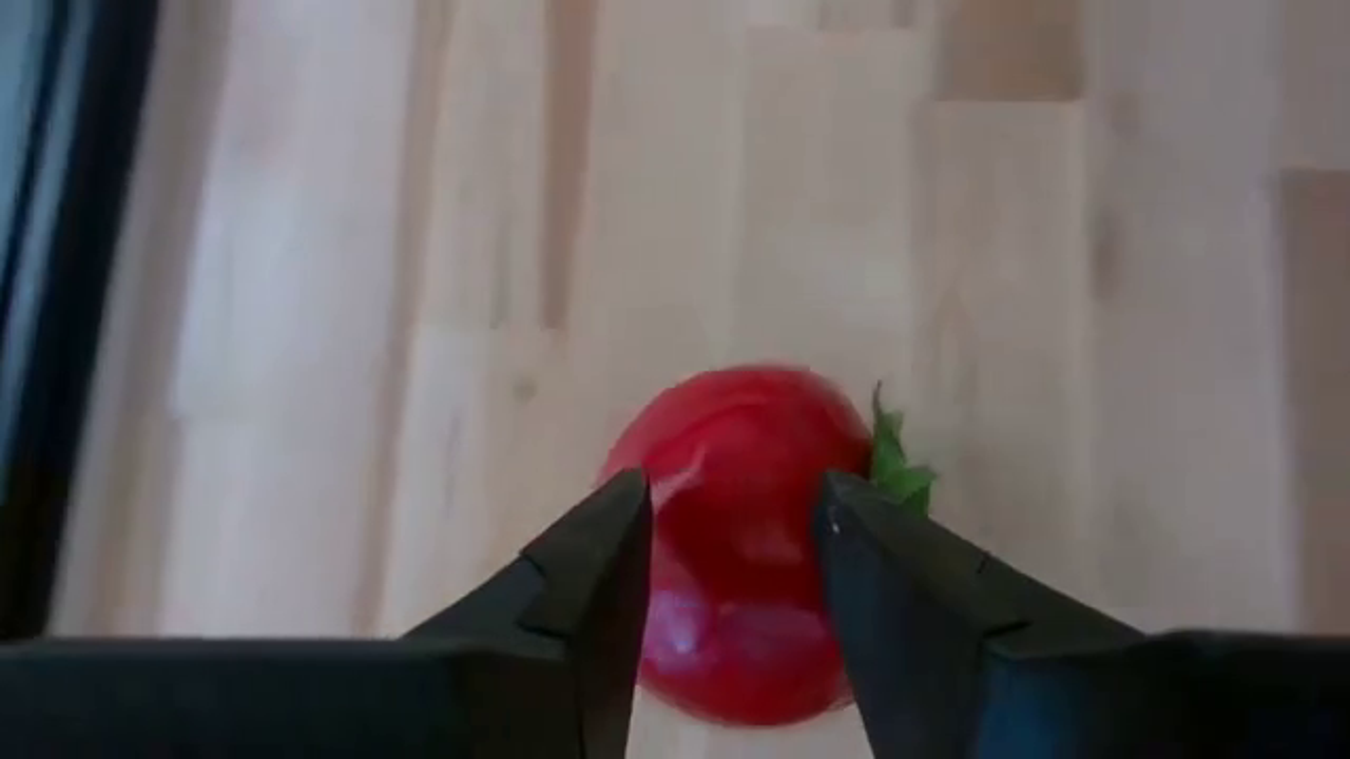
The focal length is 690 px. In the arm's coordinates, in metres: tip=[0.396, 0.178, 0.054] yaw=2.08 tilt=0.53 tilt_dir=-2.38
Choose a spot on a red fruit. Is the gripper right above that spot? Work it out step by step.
Red fruit: pixel (739, 439)
Spot straight below the gripper: (742, 504)
Offset right in the picture: about -0.001 m
Offset up in the picture: about 0.011 m
Picture right, in the arm's axes = (cos(yaw), sin(yaw)) = (cos(2.08), sin(2.08)) = (-0.487, 0.873)
Picture up, in the arm's axes = (-sin(yaw), cos(yaw)) = (-0.873, -0.487)
Move = offset right * picture right + offset up * picture up = -0.001 * (-0.487, 0.873) + 0.011 * (-0.873, -0.487) = (-0.009, -0.006) m
Target = tip + move = (0.396, 0.178) + (-0.009, -0.006) = (0.387, 0.172) m
Length of the move = sqrt((-0.009)^2 + (-0.006)^2) = 0.011 m
Lined up (within 0.02 m)? 0.011 < 0.02, so yes
